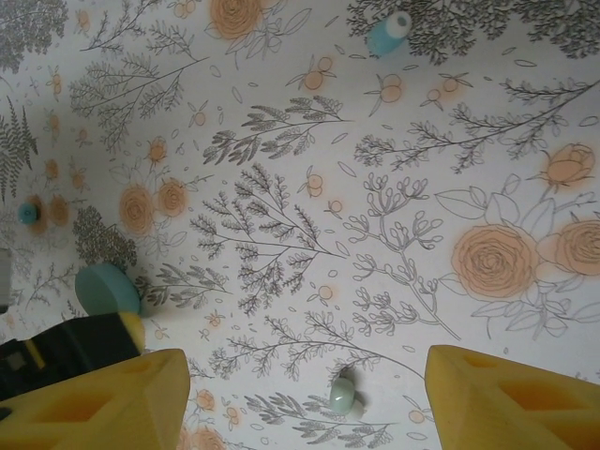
How far into the scene is the tiny pale mint bud at pixel (x=344, y=397), counting from the camera? Answer in a sentence.
=> The camera sees the tiny pale mint bud at pixel (x=344, y=397) at a depth of 22.1 centimetres.
How far into the scene is the teal earbud at pixel (x=386, y=36), counting from the camera? Answer in a sentence.
=> The camera sees the teal earbud at pixel (x=386, y=36) at a depth of 18.0 centimetres.
In the wrist camera image, what side-to-side and up-down translation aligns the tool tip with the teal earbud at pixel (x=386, y=36)? Answer in a sentence.
=> To point right at the teal earbud at pixel (x=386, y=36), I need to shift 4.2 centimetres right and 8.0 centimetres up.
Should the jaws be shifted right to match up with the tiny pale mint bud at pixel (x=344, y=397)?
=> yes
From the camera's perspective on the wrist, up or down to point at the tiny pale mint bud at pixel (x=344, y=397)? Answer in a sentence.
=> Pointing the TCP at the tiny pale mint bud at pixel (x=344, y=397) means moving it in the image down.
